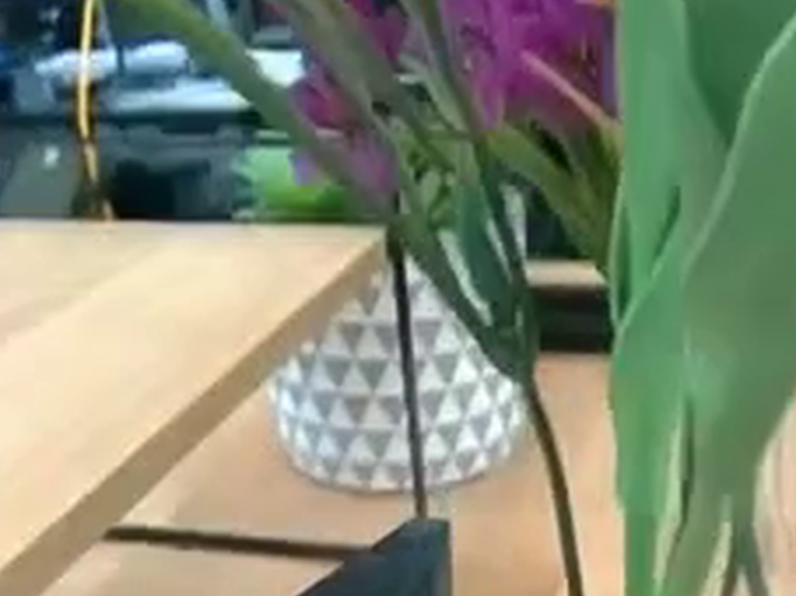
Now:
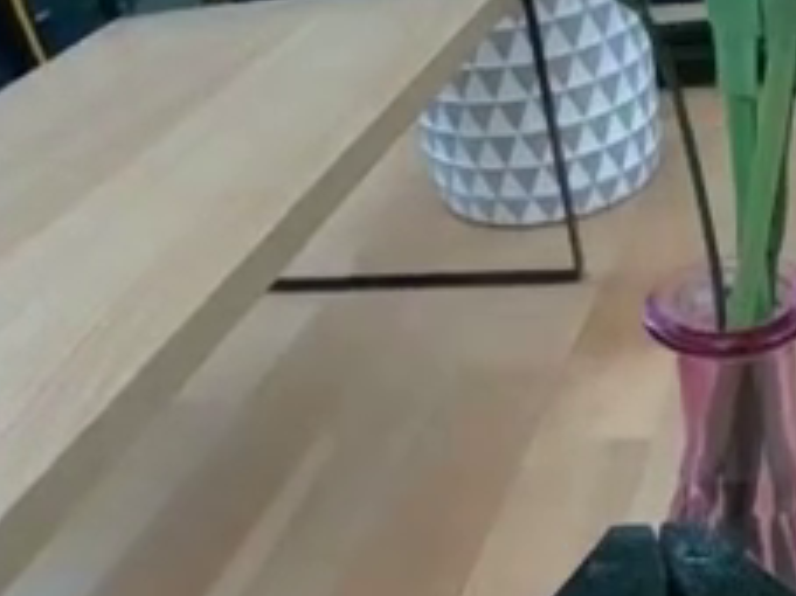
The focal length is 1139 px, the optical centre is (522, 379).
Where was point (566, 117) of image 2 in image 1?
[427, 383]
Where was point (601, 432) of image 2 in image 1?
out of view
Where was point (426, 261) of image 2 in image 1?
[255, 521]
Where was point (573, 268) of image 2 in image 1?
hidden
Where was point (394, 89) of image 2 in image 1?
[227, 364]
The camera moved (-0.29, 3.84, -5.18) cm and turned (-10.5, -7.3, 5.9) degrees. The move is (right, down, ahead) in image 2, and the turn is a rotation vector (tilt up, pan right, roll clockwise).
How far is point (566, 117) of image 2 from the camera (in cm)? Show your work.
Match in image 1: (427, 383)
Lens distortion: small
With the camera's turn undone = (427, 383) rotated by (10.5, 7.3, -5.9) degrees = (562, 175)
Parallax in y = 175 - 117 = 58 px
Pixels from centre = 175 - 379 = -204 px
Depth = (focal length · move down - pixels from centre · move ahead) / parallax = (1139 · 3.84 - (-204) · (-5.18)) / 58 = (4373.76 - 1056.72) / 58 = 3317.04 / 58 = 57.2 cm
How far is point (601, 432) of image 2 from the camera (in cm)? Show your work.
Match in image 1: out of view, so can't triangulate
Depth by eye ≈ 44.4 cm
